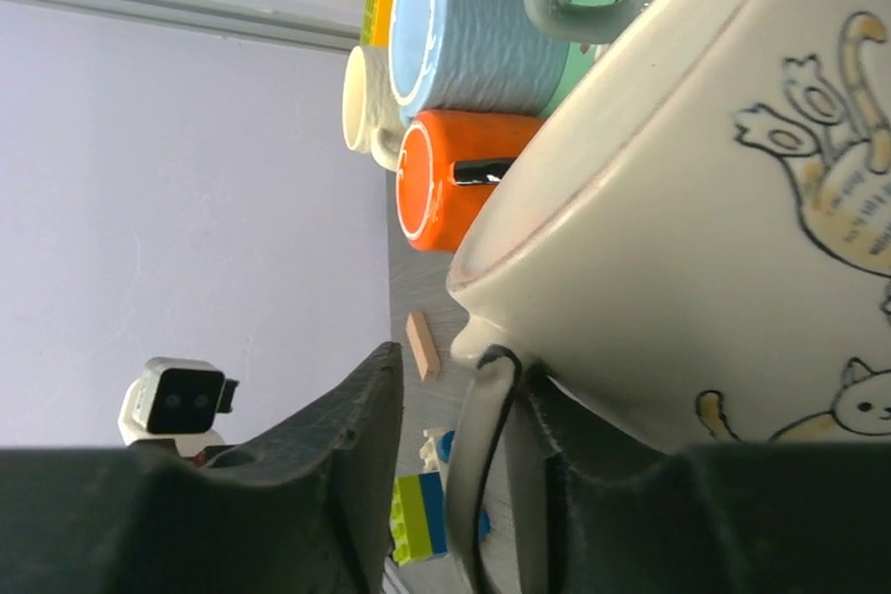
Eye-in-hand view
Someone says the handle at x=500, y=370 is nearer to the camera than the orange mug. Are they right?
Yes.
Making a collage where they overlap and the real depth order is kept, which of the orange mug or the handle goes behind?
The orange mug.
